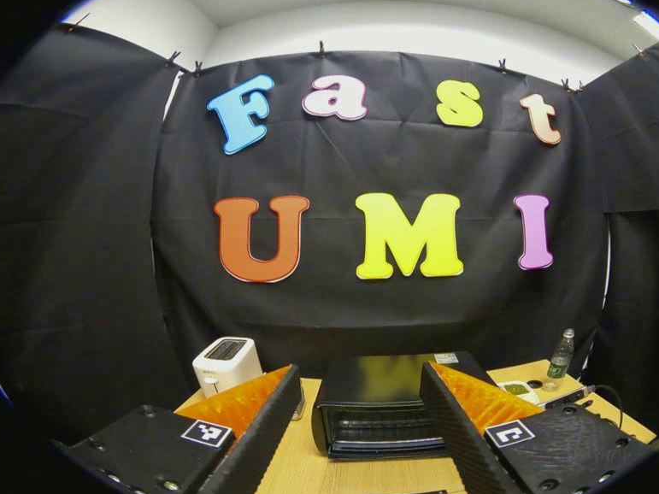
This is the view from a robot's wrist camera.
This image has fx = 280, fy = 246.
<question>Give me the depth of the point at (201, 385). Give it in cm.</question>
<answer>50.6</answer>
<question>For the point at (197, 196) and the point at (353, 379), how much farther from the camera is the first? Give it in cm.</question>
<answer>36.2</answer>
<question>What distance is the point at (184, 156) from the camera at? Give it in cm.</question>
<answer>78.7</answer>
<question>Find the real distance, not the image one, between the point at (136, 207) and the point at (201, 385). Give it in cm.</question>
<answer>61.4</answer>
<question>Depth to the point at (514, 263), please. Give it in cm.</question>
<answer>70.8</answer>
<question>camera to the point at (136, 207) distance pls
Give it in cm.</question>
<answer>69.4</answer>
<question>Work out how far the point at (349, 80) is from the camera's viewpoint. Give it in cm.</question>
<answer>76.5</answer>
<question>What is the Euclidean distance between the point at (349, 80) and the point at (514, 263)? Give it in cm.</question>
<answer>88.0</answer>
